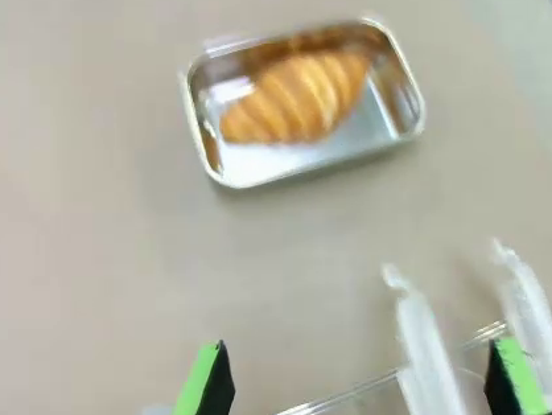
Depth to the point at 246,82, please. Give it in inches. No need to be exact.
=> 17 in.
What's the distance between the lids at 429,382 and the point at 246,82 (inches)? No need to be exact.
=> 12 in.
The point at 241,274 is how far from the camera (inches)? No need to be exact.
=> 15 in.
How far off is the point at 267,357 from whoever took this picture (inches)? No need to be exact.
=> 15 in.
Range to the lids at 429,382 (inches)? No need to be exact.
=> 13 in.
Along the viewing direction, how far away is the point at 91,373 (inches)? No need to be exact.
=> 14 in.
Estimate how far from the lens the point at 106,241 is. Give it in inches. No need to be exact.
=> 16 in.
